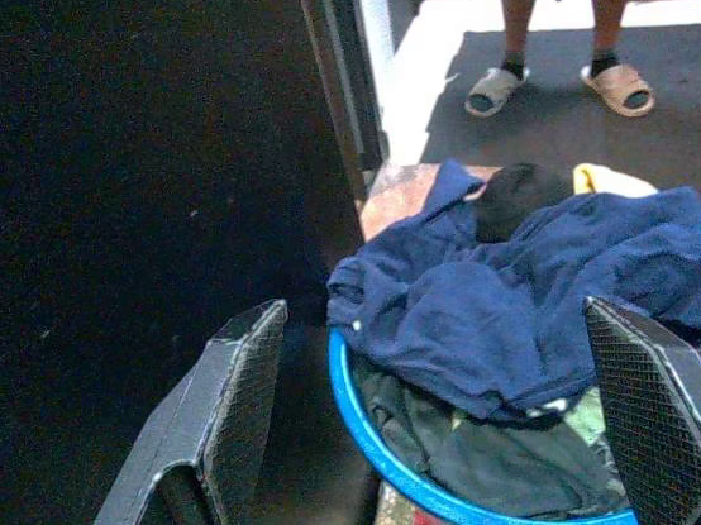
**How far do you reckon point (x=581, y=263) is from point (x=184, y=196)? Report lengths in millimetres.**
Approx. 285 mm.

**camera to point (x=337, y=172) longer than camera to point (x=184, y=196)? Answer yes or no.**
Yes.

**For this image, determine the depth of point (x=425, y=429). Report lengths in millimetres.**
Approx. 376 mm.

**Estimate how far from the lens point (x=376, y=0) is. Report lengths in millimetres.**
Approx. 1214 mm.

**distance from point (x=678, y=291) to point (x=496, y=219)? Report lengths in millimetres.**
Approx. 154 mm.

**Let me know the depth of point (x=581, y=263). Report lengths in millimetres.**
Approx. 383 mm.

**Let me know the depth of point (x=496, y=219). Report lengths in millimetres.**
Approx. 462 mm.

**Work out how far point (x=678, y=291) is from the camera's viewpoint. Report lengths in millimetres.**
Approx. 373 mm.

